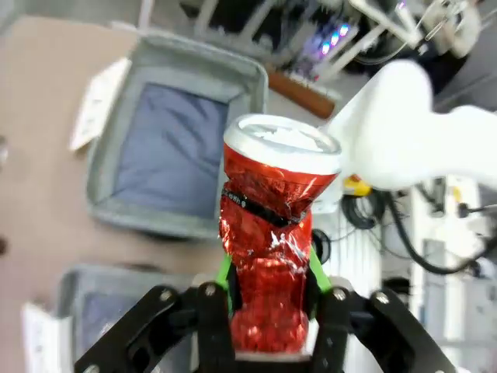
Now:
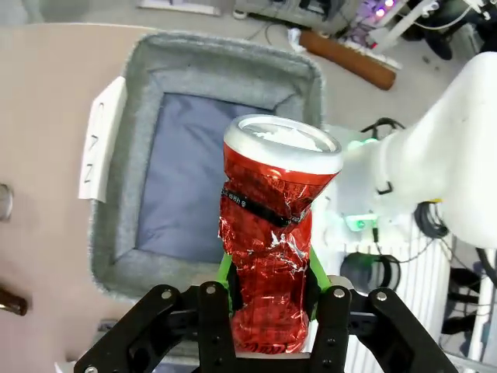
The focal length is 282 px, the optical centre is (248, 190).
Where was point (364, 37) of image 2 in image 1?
[308, 70]
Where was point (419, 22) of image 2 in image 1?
[360, 56]
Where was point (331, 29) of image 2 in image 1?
[278, 62]
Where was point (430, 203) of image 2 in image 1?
[357, 198]
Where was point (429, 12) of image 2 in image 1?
[367, 48]
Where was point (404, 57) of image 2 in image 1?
[344, 89]
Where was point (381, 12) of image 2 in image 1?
[326, 48]
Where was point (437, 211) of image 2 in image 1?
[364, 206]
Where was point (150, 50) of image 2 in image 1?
[144, 48]
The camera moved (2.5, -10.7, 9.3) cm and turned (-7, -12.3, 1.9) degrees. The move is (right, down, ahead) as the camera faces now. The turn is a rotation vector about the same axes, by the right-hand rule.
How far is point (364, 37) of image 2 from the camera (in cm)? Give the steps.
Same point in image 1: (308, 70)
Lens distortion: too large to triangulate
Depth ≈ 147.2 cm
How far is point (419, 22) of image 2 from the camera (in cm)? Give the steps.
Same point in image 1: (360, 56)
Lens distortion: too large to triangulate
Depth ≈ 124.9 cm
